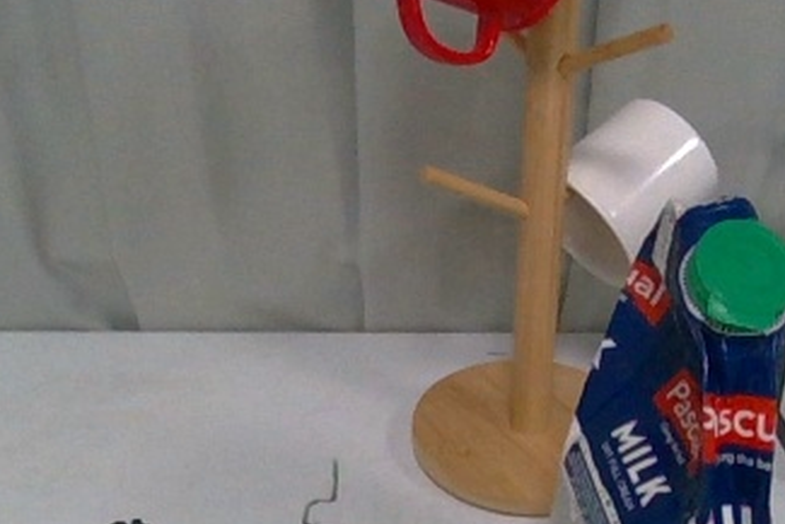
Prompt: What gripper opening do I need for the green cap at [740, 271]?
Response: 3.0 centimeters

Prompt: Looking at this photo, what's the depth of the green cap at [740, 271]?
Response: 26.4 centimeters

